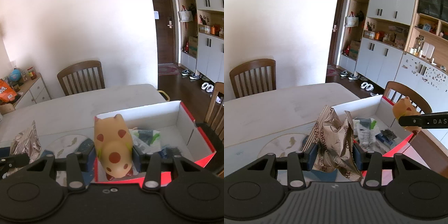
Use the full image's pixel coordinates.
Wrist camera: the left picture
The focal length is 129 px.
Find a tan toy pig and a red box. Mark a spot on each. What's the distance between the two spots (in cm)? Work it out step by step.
Tan toy pig: pixel (114, 141), depth: about 12.5 cm
Red box: pixel (208, 143), depth: about 24.8 cm
Difference across the image: about 23.5 cm
Depth difference = 24.8 - 12.5 = 12.3 cm
Total distance = sqrt(difference across the image^2 + depth difference^2) = sqrt(23.5^2 + 12.3^2) = 26.5 cm
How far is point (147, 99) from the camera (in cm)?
59.7
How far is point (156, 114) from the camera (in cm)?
40.5
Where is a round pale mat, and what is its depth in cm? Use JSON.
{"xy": [65, 144], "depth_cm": 46.1}
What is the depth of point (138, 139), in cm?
36.3
